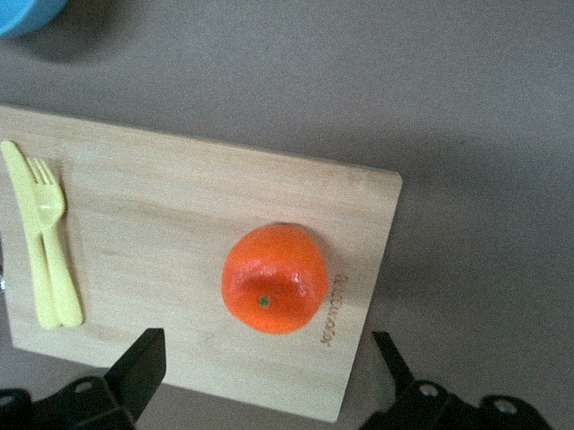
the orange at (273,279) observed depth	22.4 cm
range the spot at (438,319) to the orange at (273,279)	15.6 cm
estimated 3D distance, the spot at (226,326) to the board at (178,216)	10.6 cm
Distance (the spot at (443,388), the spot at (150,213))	24.1 cm
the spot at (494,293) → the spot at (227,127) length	24.7 cm
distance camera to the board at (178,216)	27.5 cm
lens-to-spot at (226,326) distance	30.5 cm
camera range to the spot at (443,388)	10.5 cm
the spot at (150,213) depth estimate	27.8 cm
